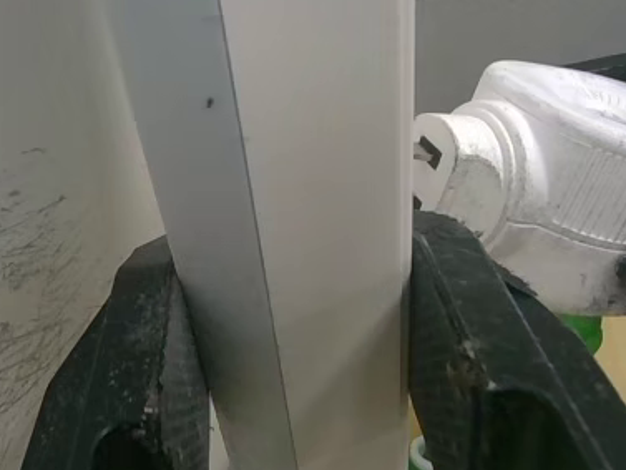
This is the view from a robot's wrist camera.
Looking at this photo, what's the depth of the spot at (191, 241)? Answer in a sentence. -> In this image, the depth of the spot at (191, 241) is roughly 0.073 m.
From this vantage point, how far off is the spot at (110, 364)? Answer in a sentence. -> Looking through the camera, the spot at (110, 364) is about 0.067 m away.
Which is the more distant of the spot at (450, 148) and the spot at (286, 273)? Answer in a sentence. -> Given the spot at (450, 148) and the spot at (286, 273), the farther one from the lens is the spot at (450, 148).
